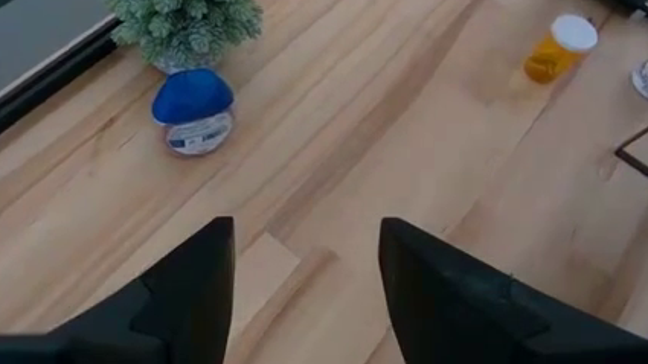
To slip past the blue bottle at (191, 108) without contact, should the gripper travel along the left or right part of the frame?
Right
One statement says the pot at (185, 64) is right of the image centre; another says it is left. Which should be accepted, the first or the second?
The second
